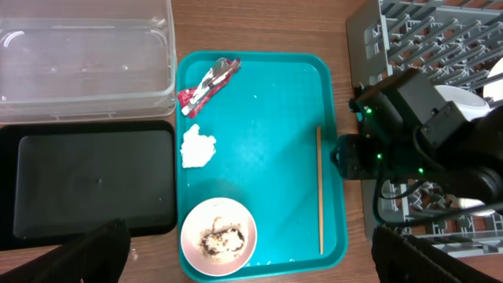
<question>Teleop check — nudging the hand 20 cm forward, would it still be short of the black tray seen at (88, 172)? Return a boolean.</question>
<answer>true</answer>
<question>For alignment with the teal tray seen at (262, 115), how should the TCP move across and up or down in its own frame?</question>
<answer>Shift 2.0 cm right and 9.9 cm down.</answer>
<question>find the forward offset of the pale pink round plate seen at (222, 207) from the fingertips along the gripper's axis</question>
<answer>27.0 cm ahead.</answer>
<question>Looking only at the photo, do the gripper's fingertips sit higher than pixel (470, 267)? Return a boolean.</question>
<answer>True.</answer>
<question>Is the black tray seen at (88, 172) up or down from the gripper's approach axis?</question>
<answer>It's down in the gripper's frame.</answer>
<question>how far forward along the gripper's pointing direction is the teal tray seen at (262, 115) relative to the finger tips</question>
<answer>Looks like 39.8 cm.</answer>
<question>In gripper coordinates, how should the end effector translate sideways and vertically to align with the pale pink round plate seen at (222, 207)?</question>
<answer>Go 5.0 cm left and 21.9 cm down.</answer>
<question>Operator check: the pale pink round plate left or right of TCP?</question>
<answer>Left for the pale pink round plate.</answer>
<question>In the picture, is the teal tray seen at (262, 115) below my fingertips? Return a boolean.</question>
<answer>False.</answer>
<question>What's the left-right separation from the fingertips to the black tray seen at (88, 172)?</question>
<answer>Roughly 27.9 cm left.</answer>
